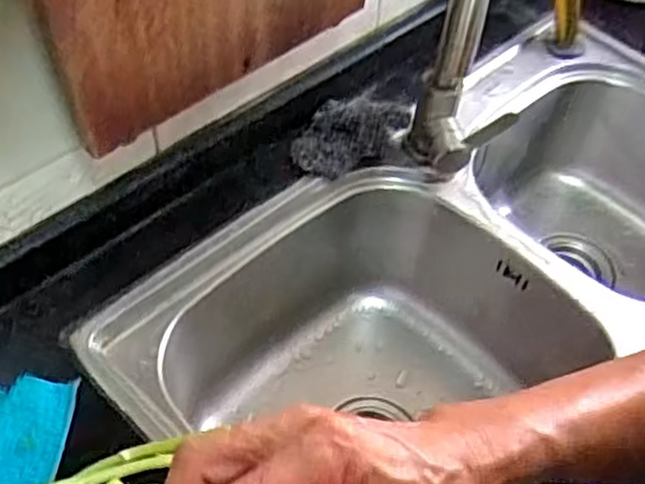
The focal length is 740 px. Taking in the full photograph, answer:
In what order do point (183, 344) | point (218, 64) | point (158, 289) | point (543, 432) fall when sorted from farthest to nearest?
point (183, 344), point (158, 289), point (218, 64), point (543, 432)

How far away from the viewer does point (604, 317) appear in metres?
0.723

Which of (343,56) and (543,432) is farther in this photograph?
(343,56)

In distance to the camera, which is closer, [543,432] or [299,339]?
[543,432]

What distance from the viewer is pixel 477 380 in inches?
35.11

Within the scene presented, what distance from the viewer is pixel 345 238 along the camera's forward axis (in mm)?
864

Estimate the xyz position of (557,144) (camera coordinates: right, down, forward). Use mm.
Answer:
(328, -133, 1034)

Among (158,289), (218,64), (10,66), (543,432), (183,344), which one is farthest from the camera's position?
(183,344)

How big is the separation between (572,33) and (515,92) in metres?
0.154

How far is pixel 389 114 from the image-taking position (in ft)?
2.696

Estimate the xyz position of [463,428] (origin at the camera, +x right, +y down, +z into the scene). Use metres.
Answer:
(0.067, 0.088, 0.339)

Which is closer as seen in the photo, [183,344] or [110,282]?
[110,282]

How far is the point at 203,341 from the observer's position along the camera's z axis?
2.814ft

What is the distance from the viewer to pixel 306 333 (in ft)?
3.017

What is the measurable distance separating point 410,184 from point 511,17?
393 mm

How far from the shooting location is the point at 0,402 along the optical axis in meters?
0.590

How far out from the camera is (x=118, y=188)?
2.263 ft

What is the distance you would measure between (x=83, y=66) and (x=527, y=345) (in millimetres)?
549

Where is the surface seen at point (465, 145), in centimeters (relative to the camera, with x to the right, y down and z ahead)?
(14.8, -9.7, 76.5)

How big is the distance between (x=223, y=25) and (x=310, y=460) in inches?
16.95

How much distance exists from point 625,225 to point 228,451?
88.0cm

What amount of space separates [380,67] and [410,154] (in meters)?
0.121

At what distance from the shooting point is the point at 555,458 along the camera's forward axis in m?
0.340
